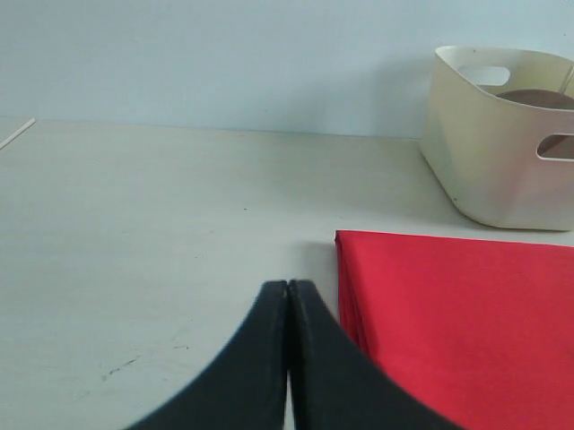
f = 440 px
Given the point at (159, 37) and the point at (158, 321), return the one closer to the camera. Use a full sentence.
Out of the point at (159, 37) and the point at (158, 321), closest to the camera is the point at (158, 321).
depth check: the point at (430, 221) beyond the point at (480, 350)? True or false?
true
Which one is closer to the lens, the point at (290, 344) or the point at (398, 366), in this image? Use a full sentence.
Of the two, the point at (290, 344) and the point at (398, 366), the one nearest the camera is the point at (290, 344).
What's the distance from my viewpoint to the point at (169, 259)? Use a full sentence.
The camera's distance to the point at (169, 259) comes out to 41.4cm.
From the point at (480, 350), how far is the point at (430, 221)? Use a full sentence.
distance from the point at (480, 350) to the point at (430, 221) is roughly 19.4cm
